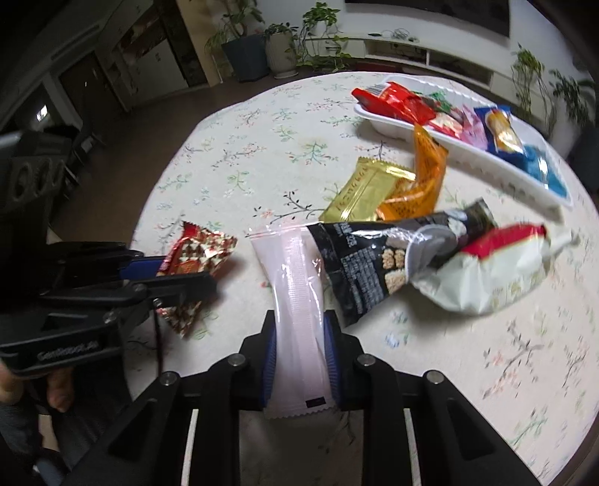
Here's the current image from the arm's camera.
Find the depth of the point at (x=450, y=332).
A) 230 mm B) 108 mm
B
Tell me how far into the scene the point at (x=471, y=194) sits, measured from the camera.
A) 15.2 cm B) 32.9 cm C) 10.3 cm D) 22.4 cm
A
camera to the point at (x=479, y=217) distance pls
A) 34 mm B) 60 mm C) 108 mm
C
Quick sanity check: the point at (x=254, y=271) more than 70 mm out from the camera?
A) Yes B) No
A
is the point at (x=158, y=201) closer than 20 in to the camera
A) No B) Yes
B
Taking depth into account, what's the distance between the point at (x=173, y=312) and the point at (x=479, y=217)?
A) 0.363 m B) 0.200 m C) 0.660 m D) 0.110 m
B
